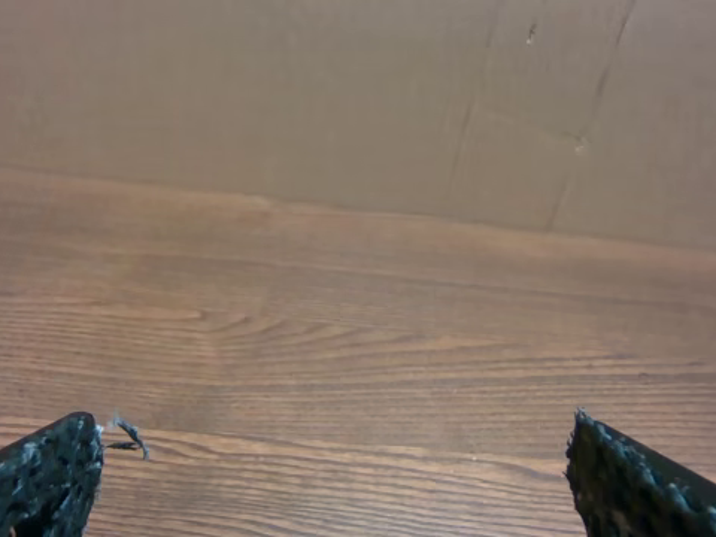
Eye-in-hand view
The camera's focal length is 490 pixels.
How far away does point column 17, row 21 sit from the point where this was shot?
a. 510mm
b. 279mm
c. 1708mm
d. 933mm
a.
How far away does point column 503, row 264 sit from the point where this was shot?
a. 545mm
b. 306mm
a.
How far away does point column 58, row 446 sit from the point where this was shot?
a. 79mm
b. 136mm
a.
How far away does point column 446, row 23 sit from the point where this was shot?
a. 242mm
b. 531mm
b.
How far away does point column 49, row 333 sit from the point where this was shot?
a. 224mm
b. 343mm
b.
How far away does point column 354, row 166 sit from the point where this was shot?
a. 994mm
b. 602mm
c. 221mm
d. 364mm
b.
